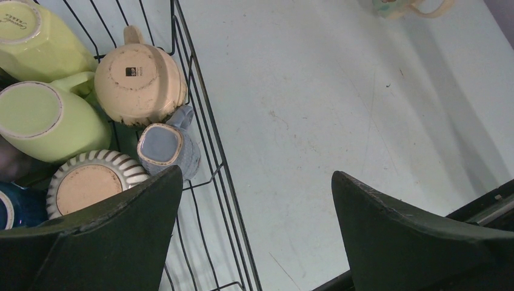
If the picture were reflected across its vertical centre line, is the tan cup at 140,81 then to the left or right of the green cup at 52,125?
Left.

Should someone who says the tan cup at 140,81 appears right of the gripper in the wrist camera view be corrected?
Yes.

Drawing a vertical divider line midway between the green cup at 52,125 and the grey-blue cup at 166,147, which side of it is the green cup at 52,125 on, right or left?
Left.

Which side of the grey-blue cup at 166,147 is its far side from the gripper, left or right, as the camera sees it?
Left.

